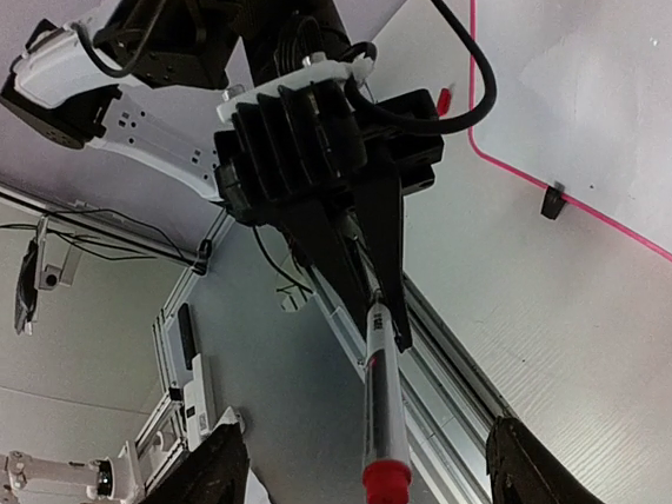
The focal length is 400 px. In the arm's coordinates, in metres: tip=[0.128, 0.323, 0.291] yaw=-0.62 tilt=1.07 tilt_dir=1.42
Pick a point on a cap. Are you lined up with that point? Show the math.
Cap: pixel (385, 477)
Going straight down, the gripper lands at: (584, 404)
Gap right in the picture ≈ 0.016 m, after correcting for the viewing angle (in raw pixels, the point is left of the landing spot)
Gap up in the picture ≈ -0.006 m
Picture right, in the arm's axes = (cos(yaw), sin(yaw)) = (cos(-0.62), sin(-0.62)) = (0.814, -0.581)
Picture up, in the arm's axes = (-sin(yaw), cos(yaw)) = (0.581, 0.814)
Move = gap right · picture right + gap up · picture up = 0.016 · (0.814, -0.581) + (-0.006) · (0.581, 0.814) = (0.010, -0.014) m
Goal = tip + move = (0.128, 0.323) + (0.010, -0.014) = (0.138, 0.309) m
Distance to move = √(0.010² + (-0.014)²) = 0.017 m
Lined up (within 0.02 m)? 0.017 < 0.02, so yes
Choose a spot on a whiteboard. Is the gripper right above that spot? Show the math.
Whiteboard: pixel (620, 57)
Going straight down, the gripper lands at: (584, 404)
Gap right in the picture ≈ 0.114 m
Gap up in the picture ≈ 0.238 m
Picture right, in the arm's axes = (cos(yaw), sin(yaw)) = (cos(-0.62), sin(-0.62)) = (0.814, -0.581)
Picture up, in the arm's axes = (-sin(yaw), cos(yaw)) = (0.581, 0.814)
Move = gap right · picture right + gap up · picture up = 0.114 · (0.814, -0.581) + 0.238 · (0.581, 0.814) = (0.231, 0.127) m
Goal = tip + move = (0.128, 0.323) + (0.231, 0.127) = (0.359, 0.450) m
Distance to move = √(0.231² + 0.127²) = 0.264 m
Lined up (within 0.02 m)? 0.264 ≥ 0.02, so no
